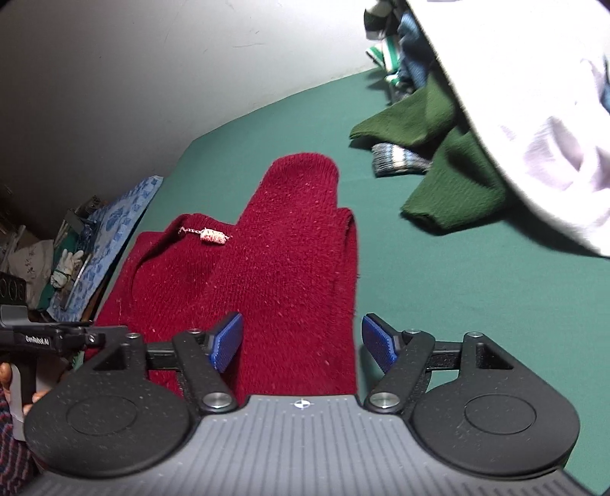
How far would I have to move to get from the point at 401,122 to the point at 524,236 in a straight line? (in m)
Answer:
Around 0.160 m, point to point.
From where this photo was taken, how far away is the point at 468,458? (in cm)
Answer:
Estimated at 3.5 cm.
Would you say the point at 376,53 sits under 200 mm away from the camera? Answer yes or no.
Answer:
No.
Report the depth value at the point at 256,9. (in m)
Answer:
About 0.349 m from the camera.
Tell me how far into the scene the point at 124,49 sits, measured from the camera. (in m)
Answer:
0.406 m from the camera.
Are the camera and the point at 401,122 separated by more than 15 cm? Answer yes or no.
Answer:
Yes.
